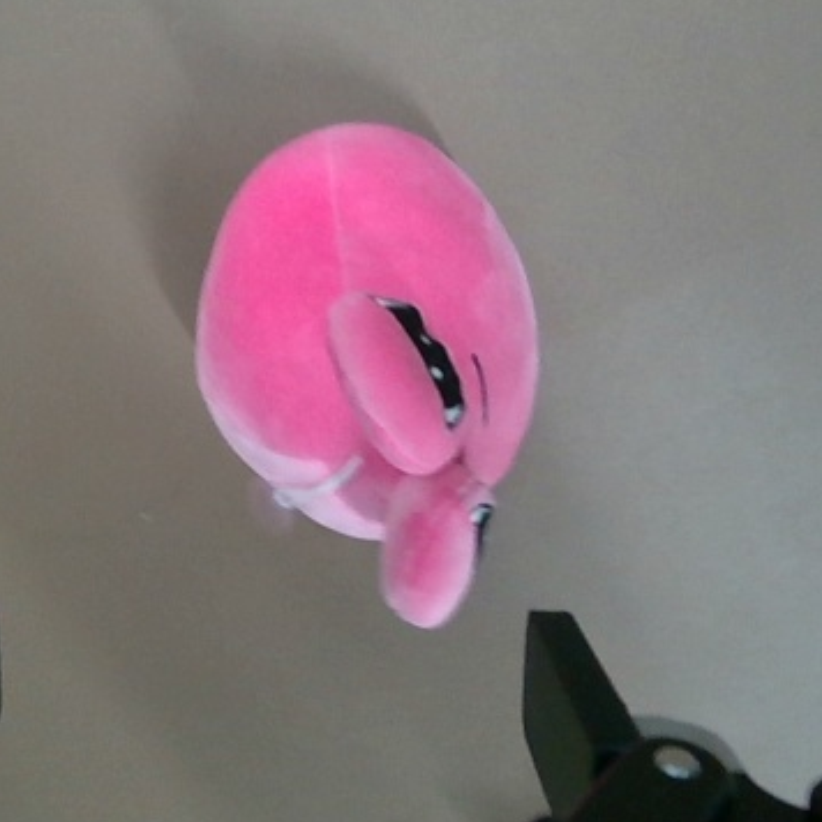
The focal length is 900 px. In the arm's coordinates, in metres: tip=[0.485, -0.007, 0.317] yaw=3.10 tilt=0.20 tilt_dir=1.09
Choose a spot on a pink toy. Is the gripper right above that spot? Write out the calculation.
Pink toy: at (370, 342)
Where the gripper would land: (328, 378)
Offset right in the image ≈ 0.017 m
Offset up in the image ≈ 0.023 m
Image right, in the arm's axes = (cos(yaw), sin(yaw)) = (cos(3.10), sin(3.10)) = (-0.999, 0.042)
Image up, in the arm's axes = (-sin(yaw), cos(yaw)) = (-0.042, -0.999)
Move = offset right × image right + offset up × image up = 0.017 × (-0.999, 0.042) + 0.023 × (-0.042, -0.999) = (-0.018, -0.022) m
Goal = tip + move = (0.485, -0.007) + (-0.018, -0.022) = (0.467, -0.029) m
Length of the move = √((-0.018)² + (-0.022)²) = 0.028 m
Lined up (within 0.02 m)? 0.028 ≥ 0.02, so no
